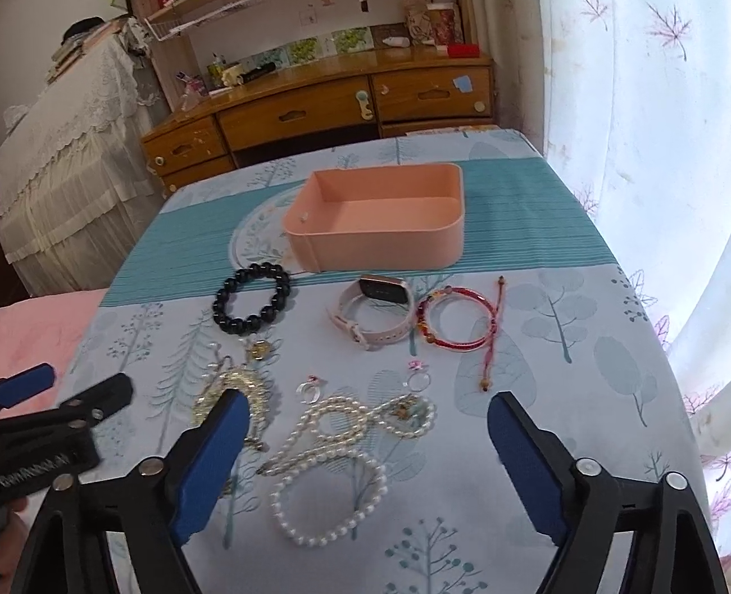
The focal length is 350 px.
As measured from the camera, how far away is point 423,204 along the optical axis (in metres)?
0.384

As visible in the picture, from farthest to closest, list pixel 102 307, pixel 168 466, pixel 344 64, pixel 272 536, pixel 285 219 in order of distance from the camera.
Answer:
pixel 344 64 > pixel 102 307 > pixel 285 219 > pixel 272 536 > pixel 168 466

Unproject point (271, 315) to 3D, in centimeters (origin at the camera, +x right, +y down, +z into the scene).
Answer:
(-8.5, 1.7, 30.5)

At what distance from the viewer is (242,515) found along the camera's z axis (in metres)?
0.192

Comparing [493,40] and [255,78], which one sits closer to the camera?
[493,40]

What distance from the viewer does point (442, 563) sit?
0.499 ft

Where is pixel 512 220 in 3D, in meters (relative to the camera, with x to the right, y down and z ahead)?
(0.158, -0.084, 0.342)

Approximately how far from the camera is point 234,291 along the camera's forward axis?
34.8 centimetres

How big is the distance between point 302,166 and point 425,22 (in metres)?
0.925

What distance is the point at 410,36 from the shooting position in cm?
106.0

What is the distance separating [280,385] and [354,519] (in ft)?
0.398

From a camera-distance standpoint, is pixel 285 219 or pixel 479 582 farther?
pixel 285 219

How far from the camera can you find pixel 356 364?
260 millimetres

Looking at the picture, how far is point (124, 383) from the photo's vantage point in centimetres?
15.5

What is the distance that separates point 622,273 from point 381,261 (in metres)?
0.237

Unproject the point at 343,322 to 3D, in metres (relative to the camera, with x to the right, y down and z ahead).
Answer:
(-0.018, 0.020, 0.275)

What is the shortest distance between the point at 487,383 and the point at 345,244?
17.0cm

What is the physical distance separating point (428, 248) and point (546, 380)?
148mm

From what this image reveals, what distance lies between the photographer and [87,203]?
1022mm

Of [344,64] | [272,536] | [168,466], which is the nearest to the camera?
[168,466]

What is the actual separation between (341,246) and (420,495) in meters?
0.216

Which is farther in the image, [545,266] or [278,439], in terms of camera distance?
[545,266]

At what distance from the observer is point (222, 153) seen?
1.001 metres
